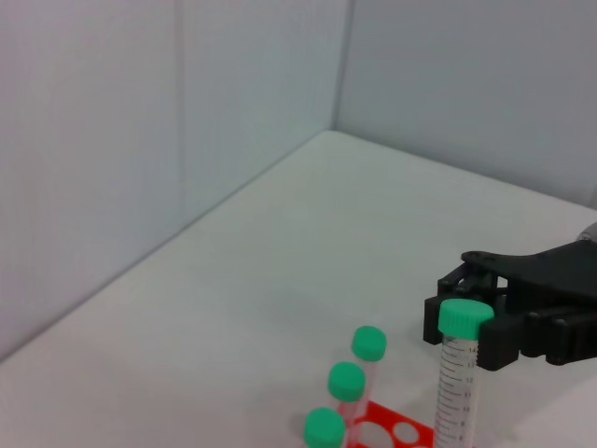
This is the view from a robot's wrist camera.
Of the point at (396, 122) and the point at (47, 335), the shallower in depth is the point at (47, 335).
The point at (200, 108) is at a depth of 21.6 inches.
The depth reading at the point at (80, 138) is 16.7 inches.
